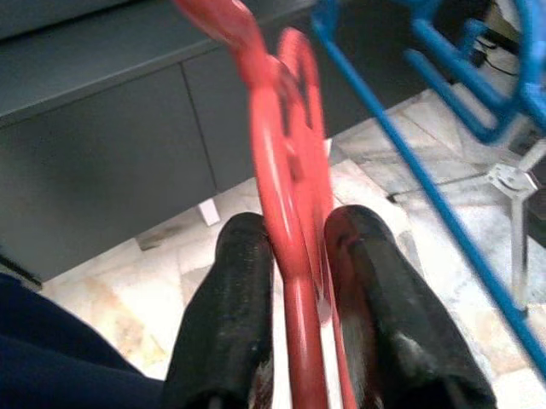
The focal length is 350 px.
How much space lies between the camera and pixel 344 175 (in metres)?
1.050

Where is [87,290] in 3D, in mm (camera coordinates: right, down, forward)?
(-476, 217, 870)

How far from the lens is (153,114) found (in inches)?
21.04

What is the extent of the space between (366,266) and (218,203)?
3.104ft

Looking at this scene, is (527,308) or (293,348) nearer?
(293,348)

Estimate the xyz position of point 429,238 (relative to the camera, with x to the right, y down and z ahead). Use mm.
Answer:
(412, 91, 948)

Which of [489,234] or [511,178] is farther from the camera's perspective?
[489,234]

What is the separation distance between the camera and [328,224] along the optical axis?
0.312 feet

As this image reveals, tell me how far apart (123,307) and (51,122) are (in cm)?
53.6

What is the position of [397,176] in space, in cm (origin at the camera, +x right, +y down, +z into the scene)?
(36.1, -8.3, 104.9)

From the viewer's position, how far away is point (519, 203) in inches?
27.37

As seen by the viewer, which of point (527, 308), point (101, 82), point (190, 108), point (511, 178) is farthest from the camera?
point (527, 308)

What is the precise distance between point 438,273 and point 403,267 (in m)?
0.924

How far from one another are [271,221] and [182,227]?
3.005 feet

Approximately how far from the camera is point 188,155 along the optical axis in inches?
25.19

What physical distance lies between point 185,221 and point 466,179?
834 millimetres

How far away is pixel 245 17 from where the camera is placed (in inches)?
3.18

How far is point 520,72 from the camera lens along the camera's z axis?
140 mm

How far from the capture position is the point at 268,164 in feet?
0.286

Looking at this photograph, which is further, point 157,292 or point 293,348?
point 157,292

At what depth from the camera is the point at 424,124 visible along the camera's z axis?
1178mm

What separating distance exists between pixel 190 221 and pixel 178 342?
3.085ft

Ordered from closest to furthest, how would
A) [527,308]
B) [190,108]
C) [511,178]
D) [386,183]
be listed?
[190,108] < [511,178] < [527,308] < [386,183]
